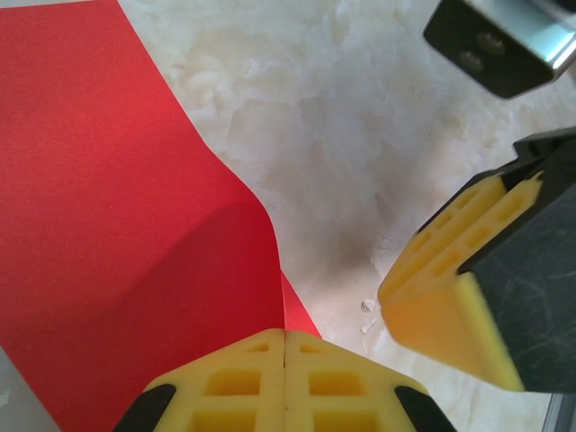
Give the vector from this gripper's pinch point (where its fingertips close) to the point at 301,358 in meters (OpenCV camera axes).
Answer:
(0.003, -0.005, -0.020)

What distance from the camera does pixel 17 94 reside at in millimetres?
123

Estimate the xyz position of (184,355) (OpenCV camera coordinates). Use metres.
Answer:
(-0.035, 0.050, 0.129)

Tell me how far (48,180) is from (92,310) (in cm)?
4.7

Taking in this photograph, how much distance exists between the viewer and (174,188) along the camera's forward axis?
0.467 ft

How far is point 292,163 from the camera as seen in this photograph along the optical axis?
6.86 inches

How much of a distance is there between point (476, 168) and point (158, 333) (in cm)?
23.4

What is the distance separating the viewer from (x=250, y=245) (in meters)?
0.153

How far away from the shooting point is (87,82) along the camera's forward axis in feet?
0.445

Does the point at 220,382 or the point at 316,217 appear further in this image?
the point at 316,217

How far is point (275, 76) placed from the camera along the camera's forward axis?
7.16 inches

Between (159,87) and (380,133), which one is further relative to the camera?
(380,133)

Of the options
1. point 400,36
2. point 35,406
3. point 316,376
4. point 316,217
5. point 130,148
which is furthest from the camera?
point 400,36

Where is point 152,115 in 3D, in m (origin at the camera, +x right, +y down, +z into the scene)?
(-0.053, -0.043, 0.145)

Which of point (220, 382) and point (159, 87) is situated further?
point (159, 87)

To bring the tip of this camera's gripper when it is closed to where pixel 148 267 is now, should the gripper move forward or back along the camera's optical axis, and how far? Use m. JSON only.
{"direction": "forward", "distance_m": 0.036}

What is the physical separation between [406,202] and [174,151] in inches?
5.25

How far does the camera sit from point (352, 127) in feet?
0.657

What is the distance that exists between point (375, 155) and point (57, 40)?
0.524 feet

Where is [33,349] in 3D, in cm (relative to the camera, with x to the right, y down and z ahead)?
(-7.7, 4.0, 10.8)

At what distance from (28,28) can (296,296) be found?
0.148 meters

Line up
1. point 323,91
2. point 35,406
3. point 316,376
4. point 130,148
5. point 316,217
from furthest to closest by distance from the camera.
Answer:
point 323,91 → point 316,217 → point 130,148 → point 35,406 → point 316,376

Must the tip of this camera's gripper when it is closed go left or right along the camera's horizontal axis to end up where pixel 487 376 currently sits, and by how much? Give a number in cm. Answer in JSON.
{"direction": "right", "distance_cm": 5.0}

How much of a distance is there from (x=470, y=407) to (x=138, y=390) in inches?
6.88

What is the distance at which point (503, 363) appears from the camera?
0.083 m

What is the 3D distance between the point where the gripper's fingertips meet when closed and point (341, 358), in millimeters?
24

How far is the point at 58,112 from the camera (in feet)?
0.421
